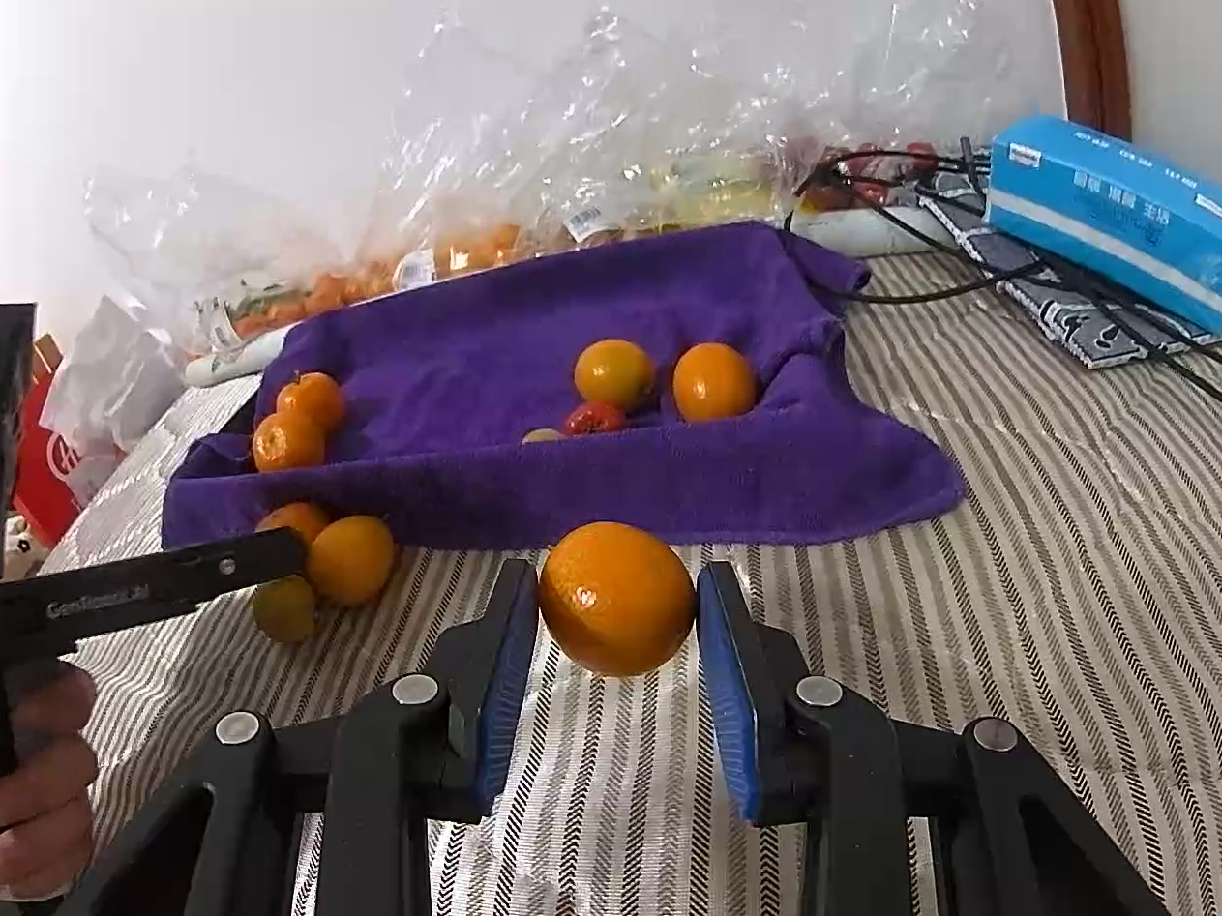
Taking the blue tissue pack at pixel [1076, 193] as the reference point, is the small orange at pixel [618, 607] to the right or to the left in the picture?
left

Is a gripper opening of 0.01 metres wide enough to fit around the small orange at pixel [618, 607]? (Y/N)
N

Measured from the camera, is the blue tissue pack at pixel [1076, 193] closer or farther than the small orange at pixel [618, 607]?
farther

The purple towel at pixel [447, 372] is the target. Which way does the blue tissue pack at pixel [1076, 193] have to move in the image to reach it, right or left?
left

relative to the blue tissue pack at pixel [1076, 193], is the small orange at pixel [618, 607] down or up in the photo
down

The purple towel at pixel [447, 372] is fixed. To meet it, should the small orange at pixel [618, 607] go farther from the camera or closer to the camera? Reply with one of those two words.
farther

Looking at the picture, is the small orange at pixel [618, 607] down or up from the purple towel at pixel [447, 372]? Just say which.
down

